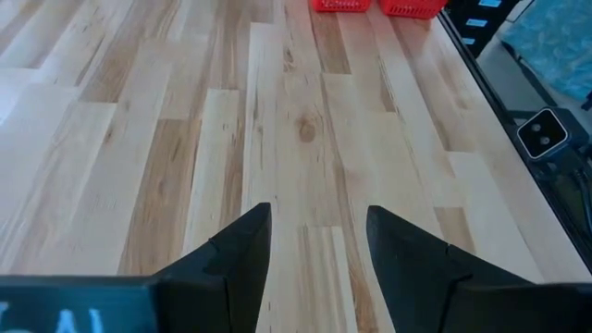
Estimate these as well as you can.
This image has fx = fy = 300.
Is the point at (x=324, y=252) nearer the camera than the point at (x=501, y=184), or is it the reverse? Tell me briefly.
Should be the point at (x=324, y=252).
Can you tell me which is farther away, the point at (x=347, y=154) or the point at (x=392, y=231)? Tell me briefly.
The point at (x=347, y=154), by depth.
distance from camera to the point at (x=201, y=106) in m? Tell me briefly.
Somewhere near 0.318 meters.
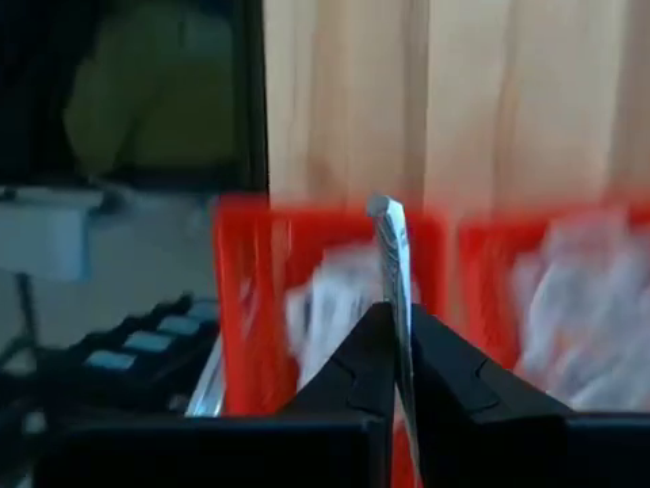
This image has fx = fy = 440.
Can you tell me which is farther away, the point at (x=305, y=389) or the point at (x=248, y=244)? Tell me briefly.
The point at (x=248, y=244), by depth.
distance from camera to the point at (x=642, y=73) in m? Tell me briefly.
Somewhere near 0.188 meters.
